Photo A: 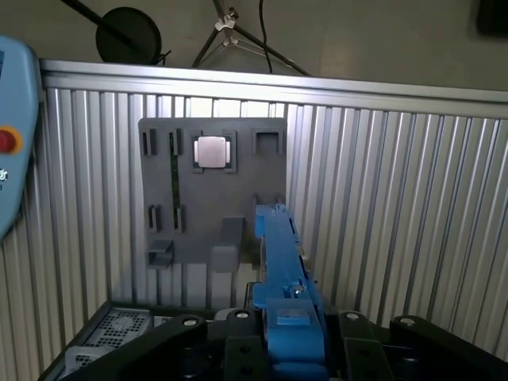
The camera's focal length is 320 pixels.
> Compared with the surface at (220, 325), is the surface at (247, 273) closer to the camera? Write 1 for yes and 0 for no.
0
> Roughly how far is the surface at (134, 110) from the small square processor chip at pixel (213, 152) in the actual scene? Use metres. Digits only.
0.127
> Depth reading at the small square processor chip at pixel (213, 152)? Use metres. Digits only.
0.430
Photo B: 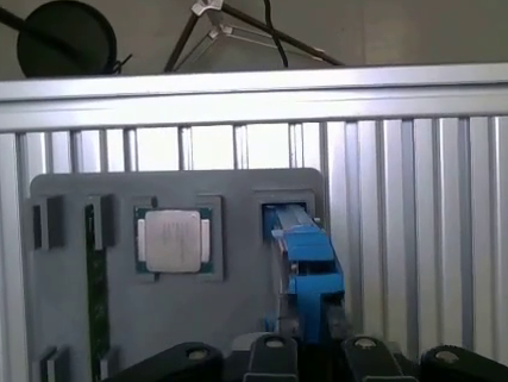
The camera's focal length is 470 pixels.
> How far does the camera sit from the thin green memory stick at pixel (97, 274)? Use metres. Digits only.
0.326
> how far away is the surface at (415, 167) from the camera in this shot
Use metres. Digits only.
0.336
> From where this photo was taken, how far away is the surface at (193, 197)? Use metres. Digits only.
0.332
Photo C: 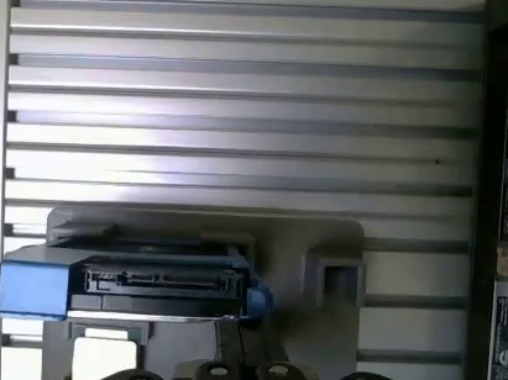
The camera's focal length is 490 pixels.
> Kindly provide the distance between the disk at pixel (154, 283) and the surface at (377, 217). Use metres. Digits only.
0.208
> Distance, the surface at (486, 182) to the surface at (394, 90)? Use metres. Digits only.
0.088
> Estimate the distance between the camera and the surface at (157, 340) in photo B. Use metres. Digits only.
0.337
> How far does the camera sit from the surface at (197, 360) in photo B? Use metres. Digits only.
0.102
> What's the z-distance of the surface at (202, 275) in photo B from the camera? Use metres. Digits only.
0.327
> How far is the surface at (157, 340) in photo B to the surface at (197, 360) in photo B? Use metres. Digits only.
0.250
